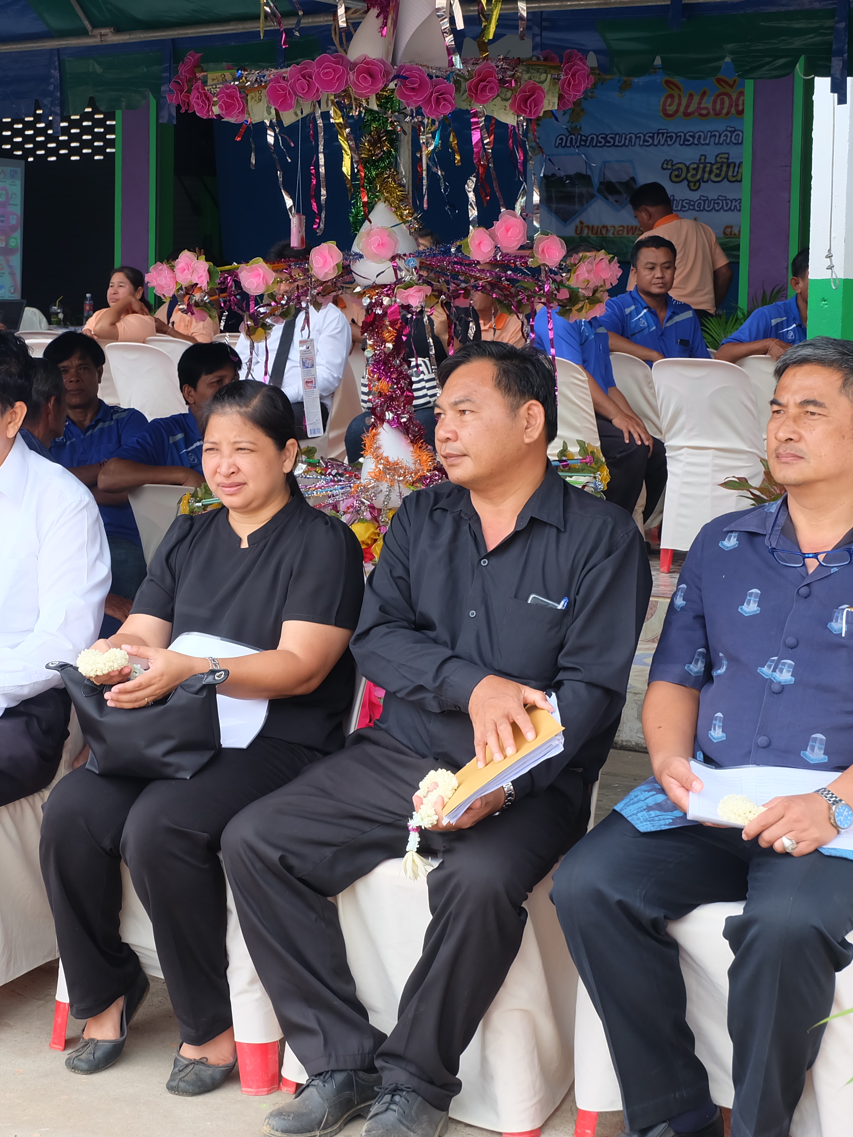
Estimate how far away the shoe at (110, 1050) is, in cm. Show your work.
Opposite edges: (147, 976), (69, 1070)
Physical span across the view ≈ 21.2 cm
Span in pixels = √((147 − 69)² + (1070 − 976)²) = 122 px
Focal length ≈ 2320 px
Depth = focal length × physical span / span in pixels = 2320 × 21.2 / 122 = 403.1 cm
